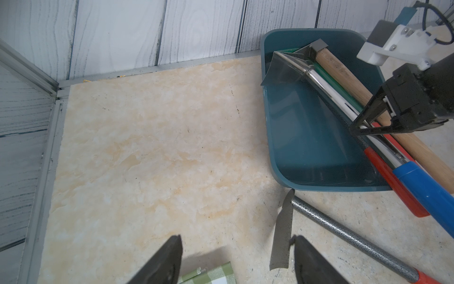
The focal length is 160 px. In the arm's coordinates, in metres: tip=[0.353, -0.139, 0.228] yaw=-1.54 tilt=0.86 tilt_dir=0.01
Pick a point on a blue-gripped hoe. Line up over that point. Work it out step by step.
Blue-gripped hoe: pixel (329, 91)
Where the gripper would land: (229, 228)
Offset right in the picture ≈ 0.189 m
Offset up in the picture ≈ 0.225 m
Picture right, in the arm's axes = (cos(yaw), sin(yaw)) = (cos(-1.54), sin(-1.54)) = (0.031, -1.000)
Picture up, in the arm's axes = (-sin(yaw), cos(yaw)) = (1.000, 0.031)
Move = offset right × picture right + offset up × picture up = 0.189 × (0.031, -1.000) + 0.225 × (1.000, 0.031) = (0.231, -0.182) m
Target = tip + move = (0.353, -0.139) + (0.231, -0.182) = (0.584, -0.321) m
Length of the move = √(0.231² + (-0.182)²) = 0.294 m
Lined up before the move (within 0.02 m)? 0.294 ≥ 0.02, so no
